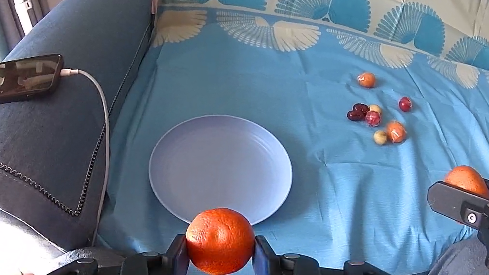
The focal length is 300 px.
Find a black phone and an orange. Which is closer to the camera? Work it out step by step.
Black phone: pixel (6, 82), depth ~ 28.7 cm
Orange: pixel (220, 241), depth ~ 13.8 cm
Compare the depths: 13.8 < 28.7
Closer: orange
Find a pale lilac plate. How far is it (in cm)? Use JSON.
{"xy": [221, 167], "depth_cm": 43.5}
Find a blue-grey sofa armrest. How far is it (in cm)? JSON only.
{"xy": [44, 144], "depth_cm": 28.5}
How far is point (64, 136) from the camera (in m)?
0.313
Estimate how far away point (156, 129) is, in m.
0.461
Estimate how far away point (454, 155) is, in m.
0.486
